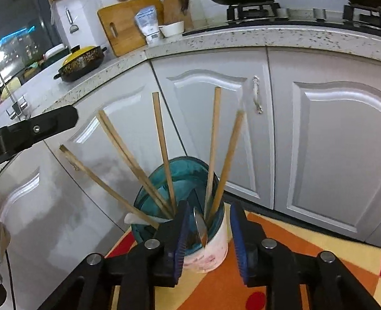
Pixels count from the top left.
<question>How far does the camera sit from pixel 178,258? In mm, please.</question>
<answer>~75 mm</answer>
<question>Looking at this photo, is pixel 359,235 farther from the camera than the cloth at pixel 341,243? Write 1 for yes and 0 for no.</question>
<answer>1</answer>
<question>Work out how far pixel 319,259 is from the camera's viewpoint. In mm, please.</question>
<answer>~60 mm</answer>
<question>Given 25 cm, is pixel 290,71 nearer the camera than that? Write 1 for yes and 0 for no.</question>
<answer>0</answer>
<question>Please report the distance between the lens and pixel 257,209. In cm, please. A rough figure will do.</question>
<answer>~83 cm</answer>
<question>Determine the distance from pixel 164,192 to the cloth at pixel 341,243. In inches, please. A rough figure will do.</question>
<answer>~11 in</answer>
